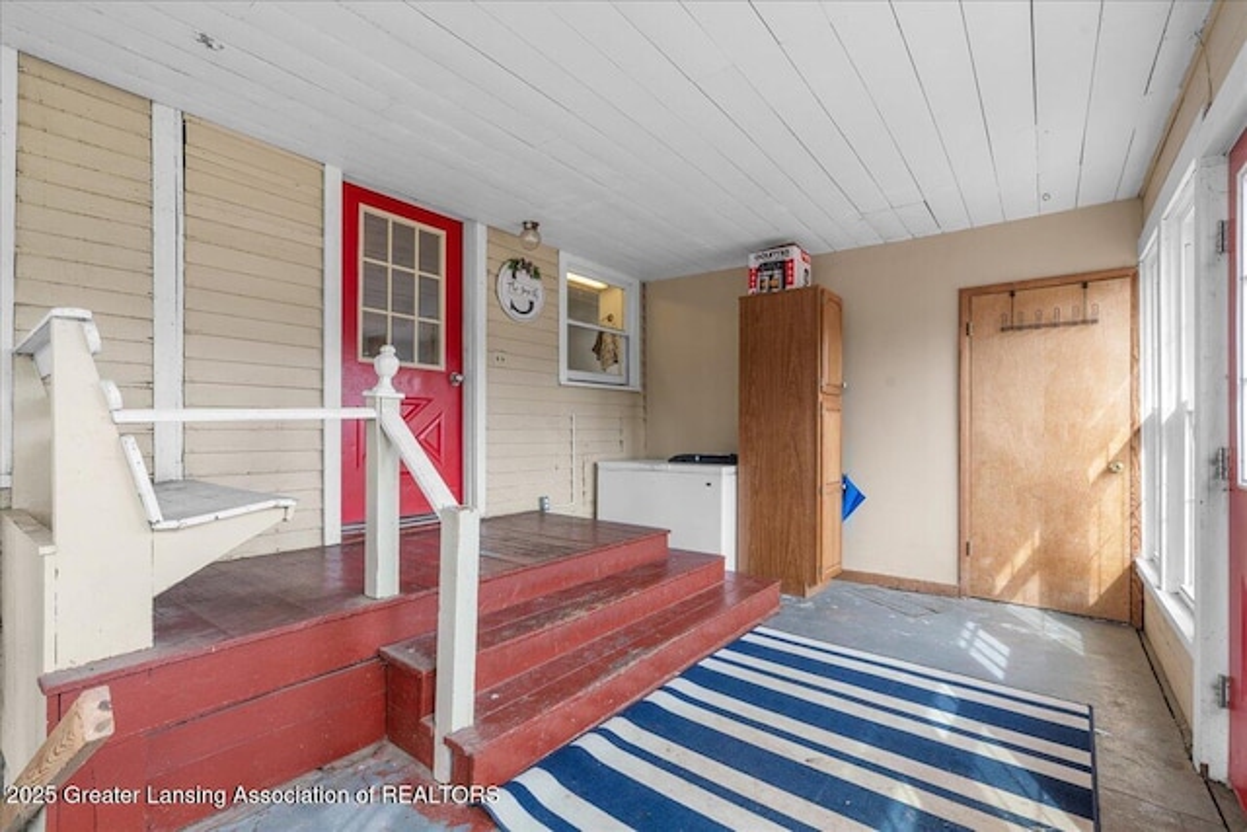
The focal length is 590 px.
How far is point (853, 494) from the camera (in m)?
4.219
